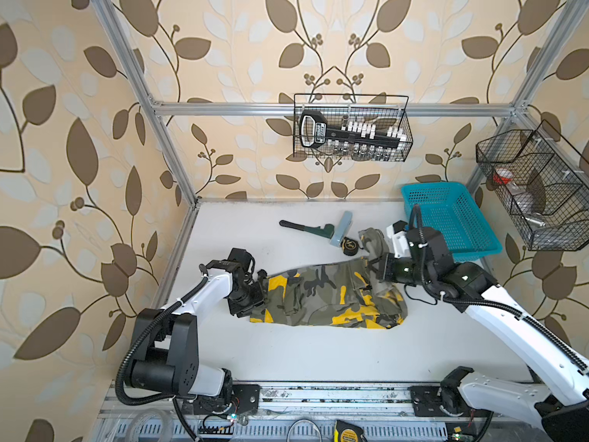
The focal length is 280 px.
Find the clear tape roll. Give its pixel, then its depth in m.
(148, 433), 0.714 m
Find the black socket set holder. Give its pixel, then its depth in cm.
(314, 131), 86.6 cm
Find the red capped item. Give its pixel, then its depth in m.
(503, 176), 0.822 m
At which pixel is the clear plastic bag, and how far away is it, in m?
(523, 202), 0.815 m
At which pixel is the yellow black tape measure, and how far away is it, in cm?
(347, 439), 67.7 cm
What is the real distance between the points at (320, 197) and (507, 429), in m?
0.96
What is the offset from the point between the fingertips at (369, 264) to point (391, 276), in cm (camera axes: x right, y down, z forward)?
2.9, 1.5, -9.8
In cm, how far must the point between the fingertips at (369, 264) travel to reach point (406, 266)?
13.8
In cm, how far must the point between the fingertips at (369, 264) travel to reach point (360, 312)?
20.7
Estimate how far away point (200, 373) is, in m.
0.55
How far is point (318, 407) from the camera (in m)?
0.75
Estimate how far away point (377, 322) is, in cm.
87.6
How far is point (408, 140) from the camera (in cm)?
84.3
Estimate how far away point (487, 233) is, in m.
1.00
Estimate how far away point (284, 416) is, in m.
0.74
